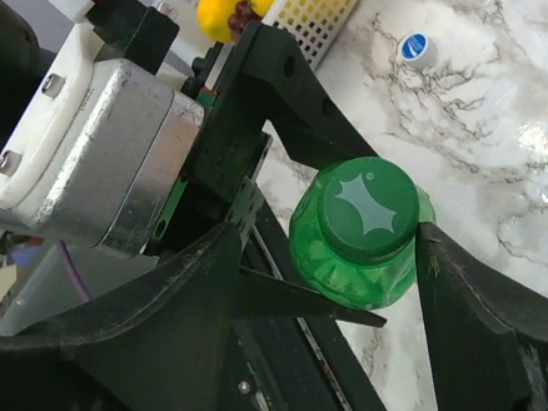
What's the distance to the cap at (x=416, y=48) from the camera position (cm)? About 43.5 cm.
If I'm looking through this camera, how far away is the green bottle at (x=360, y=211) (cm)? About 14.0 cm.
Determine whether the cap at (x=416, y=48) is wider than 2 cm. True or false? True.
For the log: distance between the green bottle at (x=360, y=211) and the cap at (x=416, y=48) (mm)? About 324 mm.
